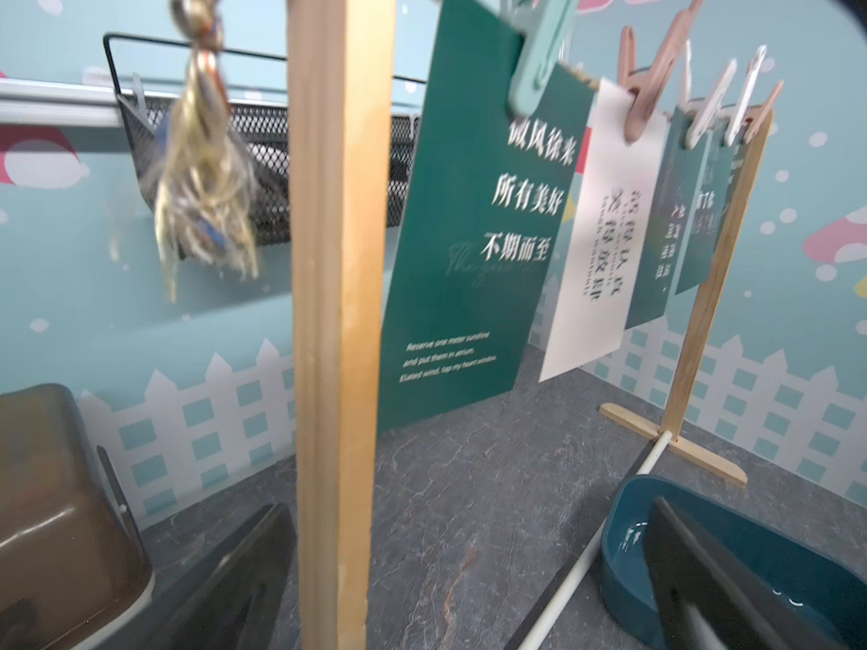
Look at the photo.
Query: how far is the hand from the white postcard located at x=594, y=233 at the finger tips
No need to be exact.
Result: 18 cm.
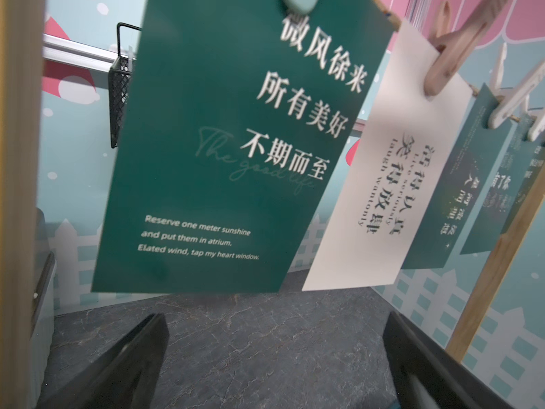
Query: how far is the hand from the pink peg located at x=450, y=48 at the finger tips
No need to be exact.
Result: 17 cm.
